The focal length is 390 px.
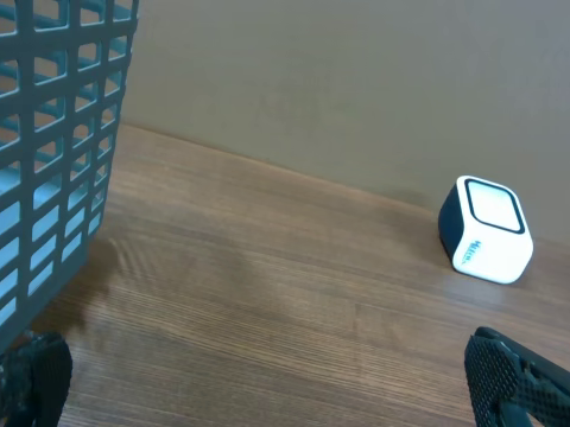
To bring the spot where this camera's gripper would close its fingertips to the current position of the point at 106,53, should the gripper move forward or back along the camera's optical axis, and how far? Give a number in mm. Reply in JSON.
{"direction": "forward", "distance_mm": 134}

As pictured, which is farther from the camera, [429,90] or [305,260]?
[429,90]

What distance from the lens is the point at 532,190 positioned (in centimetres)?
61.1

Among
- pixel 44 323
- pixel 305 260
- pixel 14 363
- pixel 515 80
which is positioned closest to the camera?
pixel 14 363

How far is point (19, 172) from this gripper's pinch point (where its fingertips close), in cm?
16.6

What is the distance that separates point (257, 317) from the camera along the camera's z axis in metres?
0.34

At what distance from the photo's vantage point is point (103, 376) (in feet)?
0.84

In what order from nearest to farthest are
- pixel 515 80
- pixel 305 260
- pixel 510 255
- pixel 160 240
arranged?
pixel 160 240, pixel 305 260, pixel 510 255, pixel 515 80

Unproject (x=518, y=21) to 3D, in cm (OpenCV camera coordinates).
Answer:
(29.9, -24.6, 50.2)

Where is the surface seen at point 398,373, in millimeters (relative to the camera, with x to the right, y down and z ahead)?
(95, 135, 327)

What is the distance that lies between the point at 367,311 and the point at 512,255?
0.22 metres

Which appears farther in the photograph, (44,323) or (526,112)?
(526,112)

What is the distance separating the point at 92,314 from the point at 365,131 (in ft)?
1.49

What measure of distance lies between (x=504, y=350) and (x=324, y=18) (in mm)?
529

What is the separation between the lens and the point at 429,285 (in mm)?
451

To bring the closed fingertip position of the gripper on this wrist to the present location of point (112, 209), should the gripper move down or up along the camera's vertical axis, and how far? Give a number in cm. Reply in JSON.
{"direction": "up", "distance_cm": 3.9}

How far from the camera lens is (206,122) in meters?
0.61

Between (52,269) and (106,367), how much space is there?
0.08 metres

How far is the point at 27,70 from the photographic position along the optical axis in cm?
16.1

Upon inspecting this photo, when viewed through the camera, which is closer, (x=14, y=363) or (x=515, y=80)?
(x=14, y=363)

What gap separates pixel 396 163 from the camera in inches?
24.15

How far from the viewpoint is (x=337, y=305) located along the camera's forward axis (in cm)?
38.0

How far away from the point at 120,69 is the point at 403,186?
48.4 cm

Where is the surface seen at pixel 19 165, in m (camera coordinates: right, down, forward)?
(-0.128, -0.023, 0.180)

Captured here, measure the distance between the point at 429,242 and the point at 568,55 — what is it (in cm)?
30.3

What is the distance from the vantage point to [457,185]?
525mm

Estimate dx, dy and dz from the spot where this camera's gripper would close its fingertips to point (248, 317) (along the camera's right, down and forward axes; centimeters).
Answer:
(-2.7, 5.7, 24.1)
